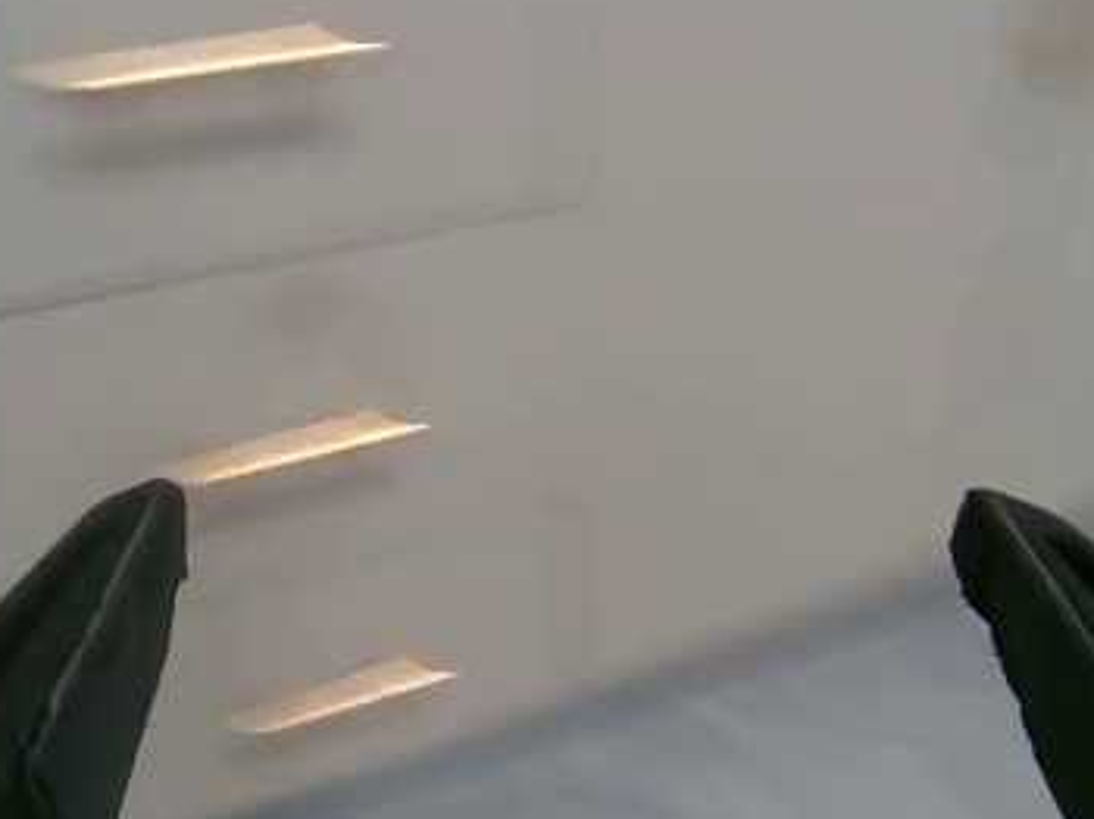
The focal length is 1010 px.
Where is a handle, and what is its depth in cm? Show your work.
Position in the image: (204, 57)
Edges: (31, 83), (349, 37)
Size in pixels = √((349 − 31)² + (83 − 37)²) = 321 px
Actual size ≈ 15.5 cm
Distance from the camera = focal length × actual size / size in pixels = 1010 × 15.5 / 321 = 48.8 cm
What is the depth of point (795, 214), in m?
0.68
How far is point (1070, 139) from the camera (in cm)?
73.9
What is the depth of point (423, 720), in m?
0.81
